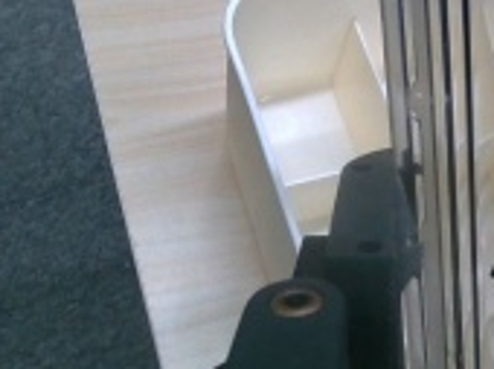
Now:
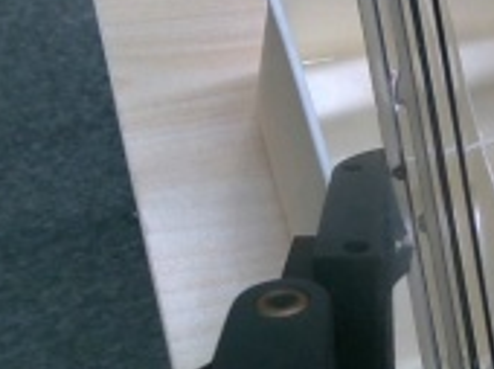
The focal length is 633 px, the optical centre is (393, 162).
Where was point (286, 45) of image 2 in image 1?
[243, 85]
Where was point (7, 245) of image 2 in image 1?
[3, 300]
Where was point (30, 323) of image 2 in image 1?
out of view
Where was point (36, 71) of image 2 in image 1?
[29, 131]
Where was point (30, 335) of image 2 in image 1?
out of view
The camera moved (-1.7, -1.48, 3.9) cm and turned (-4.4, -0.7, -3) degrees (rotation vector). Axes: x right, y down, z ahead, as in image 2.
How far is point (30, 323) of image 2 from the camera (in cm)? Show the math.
Same point in image 1: out of view, so can't triangulate
Depth by eye: about 75.0 cm
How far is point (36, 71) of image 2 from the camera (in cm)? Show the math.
Same point in image 1: (29, 131)
Lens distortion: small
With the camera's turn undone = (29, 131) rotated by (4.4, 0.7, 3) degrees = (40, 64)
Shift in y = 64 - 71 = -7 px, too small to triangulate
Depth by eye: about 84.5 cm
